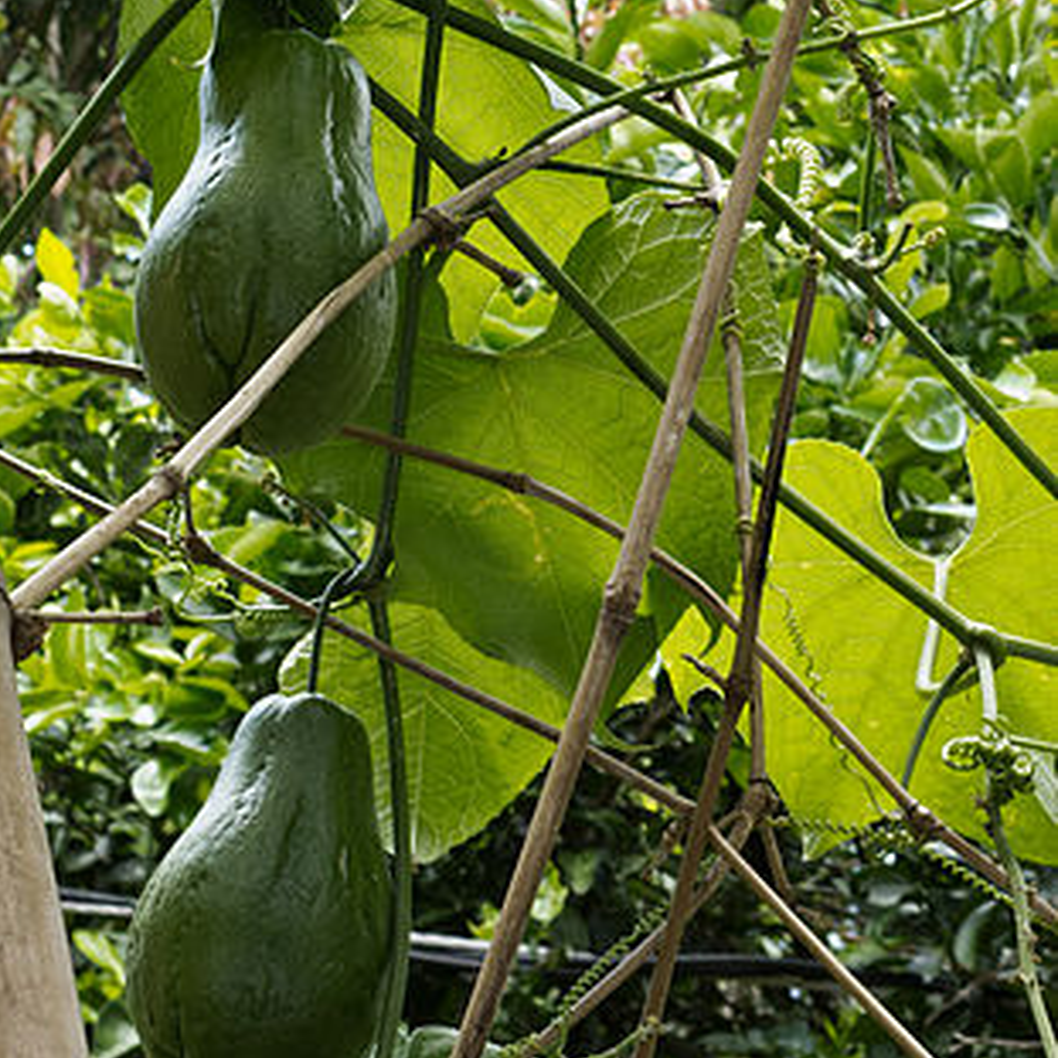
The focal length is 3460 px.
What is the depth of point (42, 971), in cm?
91.7
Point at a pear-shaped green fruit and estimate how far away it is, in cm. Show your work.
Pixel: (267, 239)
Opposite edges: (250, 447), (287, 28)
Size in pixels = √((287 - 250)² + (447 - 28)²) = 421 px
Actual size ≈ 13.5 cm
Distance from the camera = focal length · actual size / size in pixels = 3460 · 13.5 / 421 = 111.0 cm
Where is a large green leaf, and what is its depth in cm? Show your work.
Pixel: (563, 447)
Opposite edges: (447, 617), (709, 226)
Size in pixels = √((709 - 447)² + (617 - 226)²) = 471 px
Actual size ≈ 18.5 cm
Distance from the camera = focal length · actual size / size in pixels = 3460 · 18.5 / 471 = 135.9 cm
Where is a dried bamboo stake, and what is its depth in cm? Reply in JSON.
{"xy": [688, 862], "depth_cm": 116.7}
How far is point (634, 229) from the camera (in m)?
1.363
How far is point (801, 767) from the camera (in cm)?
146.7
